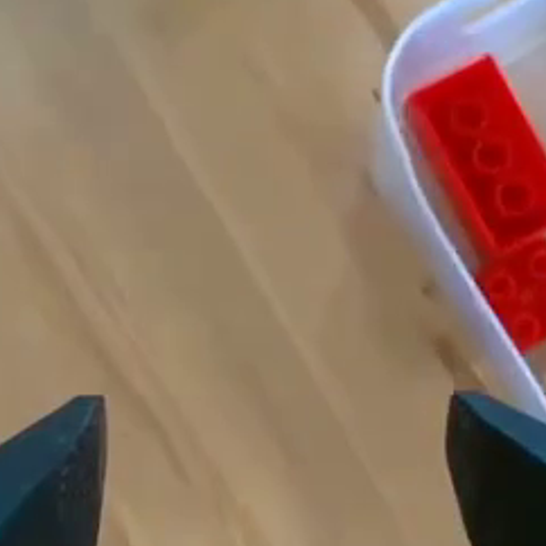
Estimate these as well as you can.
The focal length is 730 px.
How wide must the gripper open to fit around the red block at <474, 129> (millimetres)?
roughly 35 mm
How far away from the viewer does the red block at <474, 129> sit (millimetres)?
roughly 250 mm
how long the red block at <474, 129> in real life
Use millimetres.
roughly 63 mm
